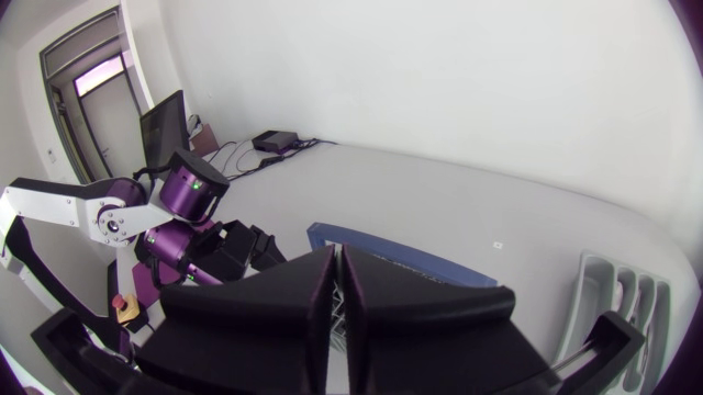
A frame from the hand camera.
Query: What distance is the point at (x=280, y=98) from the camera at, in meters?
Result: 1.109 meters
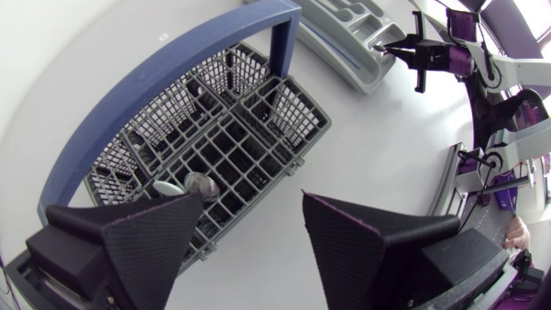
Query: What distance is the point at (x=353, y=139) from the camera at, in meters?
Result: 0.325 meters
